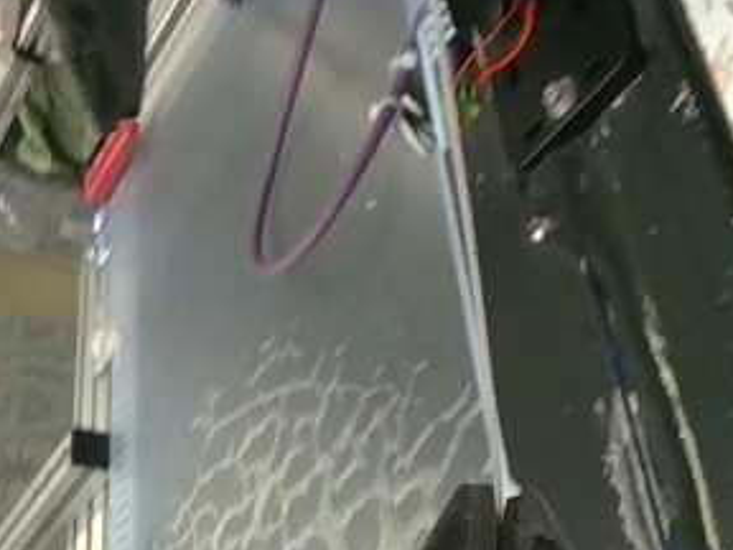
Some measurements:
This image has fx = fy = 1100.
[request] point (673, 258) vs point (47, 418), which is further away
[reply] Point (47, 418).
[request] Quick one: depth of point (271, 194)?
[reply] Approximately 63.9 cm.
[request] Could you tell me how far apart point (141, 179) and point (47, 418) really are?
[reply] Approximately 148.3 cm.
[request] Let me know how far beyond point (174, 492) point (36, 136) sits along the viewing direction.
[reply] Approximately 75.4 cm.
